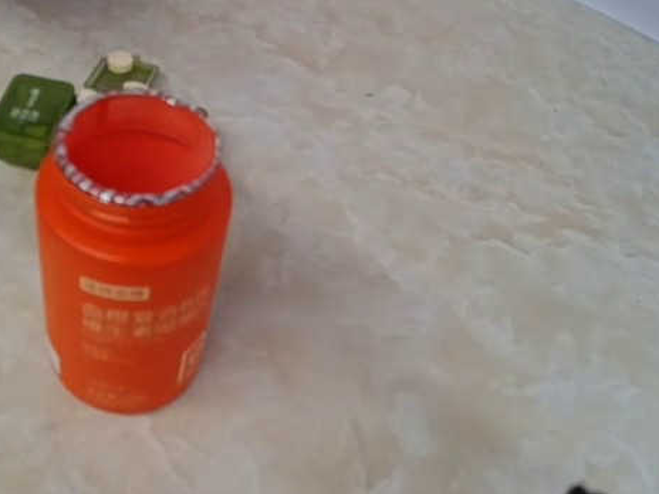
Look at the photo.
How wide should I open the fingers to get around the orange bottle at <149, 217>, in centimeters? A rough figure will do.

roughly 5 cm

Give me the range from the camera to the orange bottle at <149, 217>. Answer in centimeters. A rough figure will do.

Its depth is about 17 cm.

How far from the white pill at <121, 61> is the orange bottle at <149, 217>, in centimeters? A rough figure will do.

Roughly 19 cm in a straight line.

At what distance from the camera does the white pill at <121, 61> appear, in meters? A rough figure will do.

Maybe 0.34 m.

